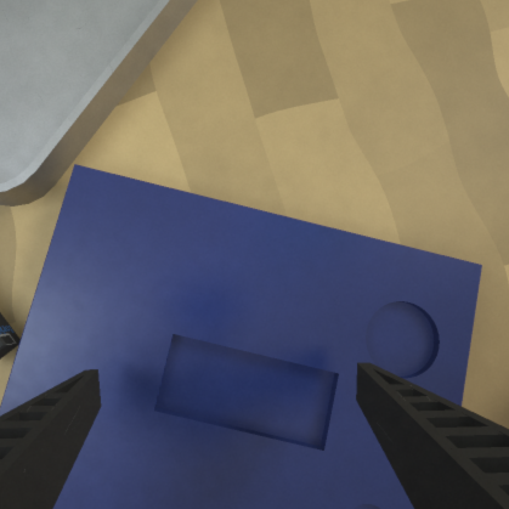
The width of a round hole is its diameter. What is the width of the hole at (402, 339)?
3.2 centimetres

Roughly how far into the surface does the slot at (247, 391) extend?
0.5 centimetres

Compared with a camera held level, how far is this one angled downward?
79 deg

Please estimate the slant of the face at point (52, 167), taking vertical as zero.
0 deg

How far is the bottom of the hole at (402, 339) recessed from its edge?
0.4 centimetres

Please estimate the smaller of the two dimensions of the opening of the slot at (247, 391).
3.2 centimetres

